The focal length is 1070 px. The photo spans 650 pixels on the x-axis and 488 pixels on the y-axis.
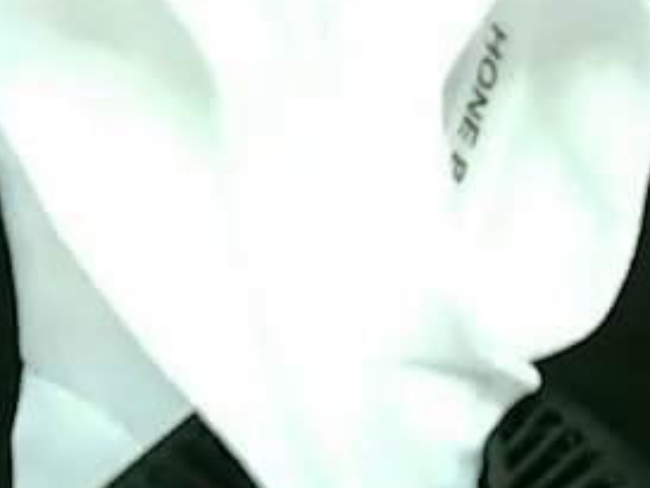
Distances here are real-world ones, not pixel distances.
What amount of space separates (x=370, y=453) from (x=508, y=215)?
0.032 meters

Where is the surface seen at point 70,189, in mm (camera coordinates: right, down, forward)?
(-27, -6, 119)

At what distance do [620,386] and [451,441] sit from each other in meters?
0.131

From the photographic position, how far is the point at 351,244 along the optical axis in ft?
0.391

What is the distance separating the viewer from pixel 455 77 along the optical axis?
12.4 cm

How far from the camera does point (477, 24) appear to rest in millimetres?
121

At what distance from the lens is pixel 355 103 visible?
12.0 cm

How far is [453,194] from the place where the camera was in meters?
0.123

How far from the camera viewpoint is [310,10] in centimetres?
12.0

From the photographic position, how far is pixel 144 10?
0.389 ft

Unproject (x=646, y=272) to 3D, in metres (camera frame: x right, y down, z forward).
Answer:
(0.071, 0.007, 0.233)

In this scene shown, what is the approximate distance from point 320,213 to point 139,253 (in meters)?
0.020

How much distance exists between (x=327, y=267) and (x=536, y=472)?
0.031 m

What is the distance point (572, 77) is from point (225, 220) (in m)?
0.044

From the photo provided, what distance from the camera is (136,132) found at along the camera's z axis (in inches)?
4.74

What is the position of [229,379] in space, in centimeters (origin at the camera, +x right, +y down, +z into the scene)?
(-1.0, 1.4, 11.6)

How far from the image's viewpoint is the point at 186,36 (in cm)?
11.9

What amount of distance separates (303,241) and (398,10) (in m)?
0.028
